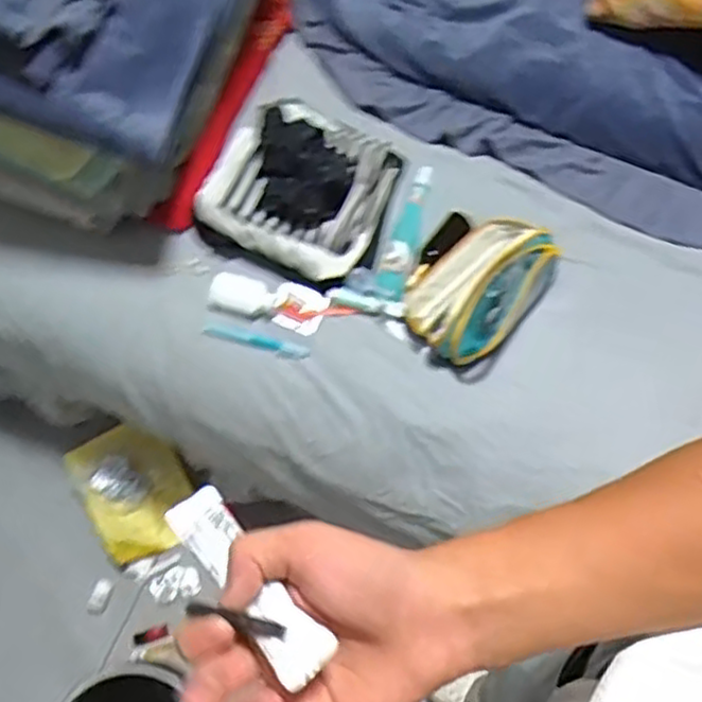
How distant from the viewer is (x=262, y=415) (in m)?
1.025

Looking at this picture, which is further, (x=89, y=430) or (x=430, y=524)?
(x=89, y=430)

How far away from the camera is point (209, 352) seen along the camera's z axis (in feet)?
3.396

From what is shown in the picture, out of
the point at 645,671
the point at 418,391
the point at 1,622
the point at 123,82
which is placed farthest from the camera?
the point at 1,622

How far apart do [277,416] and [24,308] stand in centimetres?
40.5

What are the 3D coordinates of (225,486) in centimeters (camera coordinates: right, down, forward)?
(-22.1, 23.8, 130.2)

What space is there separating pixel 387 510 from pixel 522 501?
0.189m

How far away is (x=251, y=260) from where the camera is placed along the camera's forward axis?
1.081m

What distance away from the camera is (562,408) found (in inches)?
40.14

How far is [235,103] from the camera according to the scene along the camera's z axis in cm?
120.2

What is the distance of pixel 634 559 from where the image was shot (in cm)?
34.9

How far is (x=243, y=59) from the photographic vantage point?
1210 mm

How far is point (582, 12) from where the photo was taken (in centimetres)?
114.7

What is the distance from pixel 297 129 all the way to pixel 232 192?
0.408ft

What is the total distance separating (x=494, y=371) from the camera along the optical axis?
3.347 feet

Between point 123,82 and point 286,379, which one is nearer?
point 123,82

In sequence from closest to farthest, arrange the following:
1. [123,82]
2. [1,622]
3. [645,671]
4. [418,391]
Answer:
[645,671] < [123,82] < [418,391] < [1,622]

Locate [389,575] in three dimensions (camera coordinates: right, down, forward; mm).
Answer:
(18, 104, 341)

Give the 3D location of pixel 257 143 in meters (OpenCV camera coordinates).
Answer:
(-0.131, -0.290, 1.034)

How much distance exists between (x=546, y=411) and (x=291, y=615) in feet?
2.408

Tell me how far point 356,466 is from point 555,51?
27.55 inches

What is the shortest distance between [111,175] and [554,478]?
0.730m
